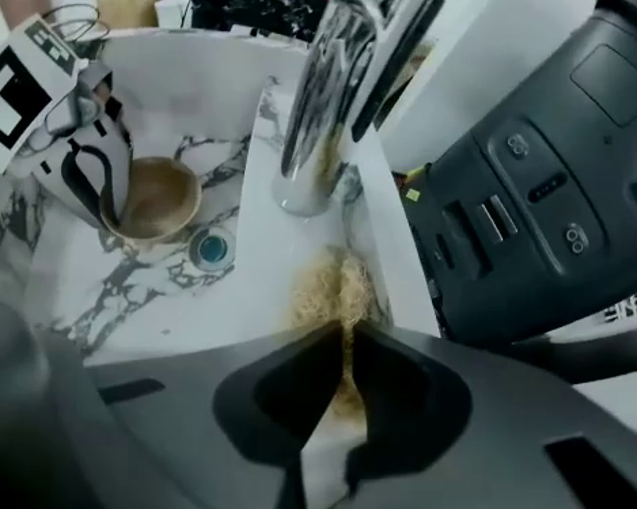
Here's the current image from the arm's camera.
**Tell me the distance between the camera and the drain at [209, 247].**
Around 0.257 metres

**Tell me the distance between the camera and the spot at pixel [189, 144].**
Around 0.289 metres

**Tell me the distance between the camera and the spot at pixel [448, 235].**
Around 0.479 metres

